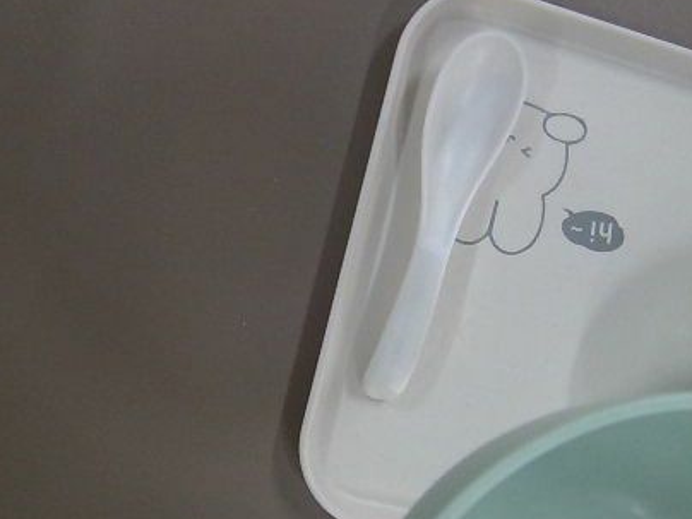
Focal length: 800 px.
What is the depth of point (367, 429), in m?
0.327
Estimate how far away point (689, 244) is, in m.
0.343
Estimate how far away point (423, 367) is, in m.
0.329
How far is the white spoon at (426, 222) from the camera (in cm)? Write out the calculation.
True span: about 14.3 cm
Endpoints: (363, 381), (502, 35)
Apparent span = sqrt((502 - 363)^2 + (381 - 35)^2) = 373 px
Distance from the camera = focal length * true span / apparent span = 800 * 14.3 / 373 = 30.7 cm
